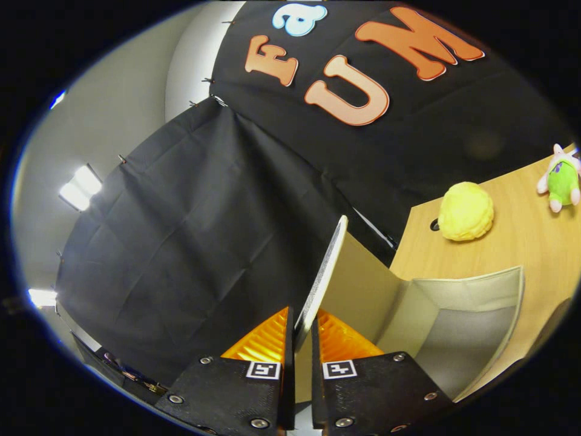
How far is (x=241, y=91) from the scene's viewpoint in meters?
0.95

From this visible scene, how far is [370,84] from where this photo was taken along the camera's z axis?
533 mm

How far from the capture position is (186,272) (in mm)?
785

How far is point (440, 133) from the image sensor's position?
50.7 centimetres

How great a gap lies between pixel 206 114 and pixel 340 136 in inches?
36.31

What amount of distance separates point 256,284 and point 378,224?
2.626ft

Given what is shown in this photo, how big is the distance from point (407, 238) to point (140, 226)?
3.886 ft

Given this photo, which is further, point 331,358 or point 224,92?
point 224,92

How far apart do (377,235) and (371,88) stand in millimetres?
879

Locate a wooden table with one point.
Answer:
[521, 239]

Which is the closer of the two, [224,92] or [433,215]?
[433,215]

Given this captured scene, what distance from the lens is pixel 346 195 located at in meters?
1.13

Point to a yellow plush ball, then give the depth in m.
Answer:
(465, 212), 0.339 m

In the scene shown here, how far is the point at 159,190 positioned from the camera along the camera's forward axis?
0.88 m

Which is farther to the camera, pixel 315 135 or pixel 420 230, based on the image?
pixel 315 135

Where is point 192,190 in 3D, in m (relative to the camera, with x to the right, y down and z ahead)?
(-0.504, -0.165, 0.928)

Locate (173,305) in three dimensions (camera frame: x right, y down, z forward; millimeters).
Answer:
(-557, 456, 724)

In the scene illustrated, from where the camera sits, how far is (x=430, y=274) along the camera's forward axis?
40.5 centimetres

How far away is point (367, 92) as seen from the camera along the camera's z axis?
57.8 centimetres

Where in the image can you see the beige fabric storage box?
[506, 284]
